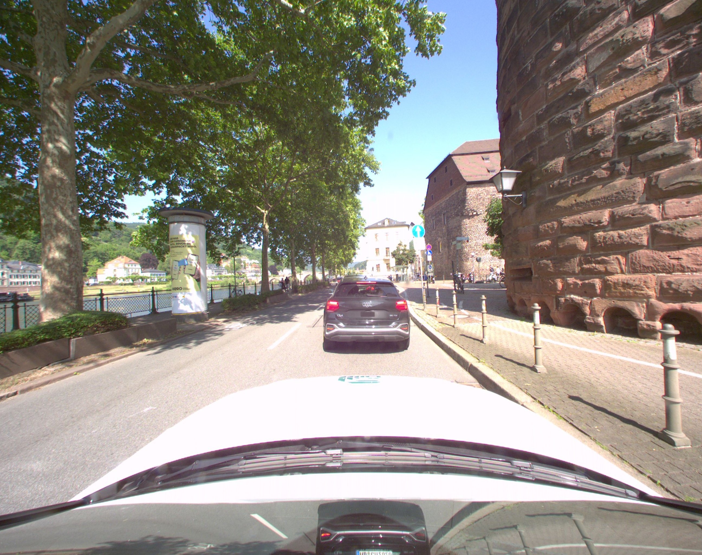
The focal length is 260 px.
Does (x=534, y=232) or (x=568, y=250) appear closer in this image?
(x=568, y=250)

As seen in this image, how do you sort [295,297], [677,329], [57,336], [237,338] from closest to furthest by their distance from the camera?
[677,329] → [57,336] → [237,338] → [295,297]

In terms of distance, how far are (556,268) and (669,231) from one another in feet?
5.74

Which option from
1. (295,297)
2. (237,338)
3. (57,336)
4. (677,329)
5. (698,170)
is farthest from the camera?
(295,297)

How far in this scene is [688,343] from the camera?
419 cm

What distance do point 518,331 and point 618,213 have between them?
273 cm

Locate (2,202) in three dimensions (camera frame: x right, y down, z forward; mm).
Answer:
(-13891, -2863, 10321)

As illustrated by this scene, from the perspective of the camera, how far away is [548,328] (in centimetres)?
573

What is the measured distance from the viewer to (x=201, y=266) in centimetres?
1038

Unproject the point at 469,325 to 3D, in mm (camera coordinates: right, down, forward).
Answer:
(2851, 1218, 6579)

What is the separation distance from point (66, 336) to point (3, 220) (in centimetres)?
1058

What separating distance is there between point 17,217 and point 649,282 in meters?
20.2

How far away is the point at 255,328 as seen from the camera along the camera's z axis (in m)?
8.40

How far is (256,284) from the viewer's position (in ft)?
83.0

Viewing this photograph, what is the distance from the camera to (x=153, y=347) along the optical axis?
673cm

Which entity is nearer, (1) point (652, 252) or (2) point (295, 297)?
(1) point (652, 252)

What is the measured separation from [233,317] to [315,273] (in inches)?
1107

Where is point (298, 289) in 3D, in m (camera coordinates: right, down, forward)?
(-5.85, 1.41, 26.91)

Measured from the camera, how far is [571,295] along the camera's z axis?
551 cm

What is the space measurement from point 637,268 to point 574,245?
1.02 m

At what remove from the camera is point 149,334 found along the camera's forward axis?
729cm

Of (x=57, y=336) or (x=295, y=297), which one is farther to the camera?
(x=295, y=297)

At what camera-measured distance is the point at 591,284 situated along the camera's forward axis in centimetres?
518
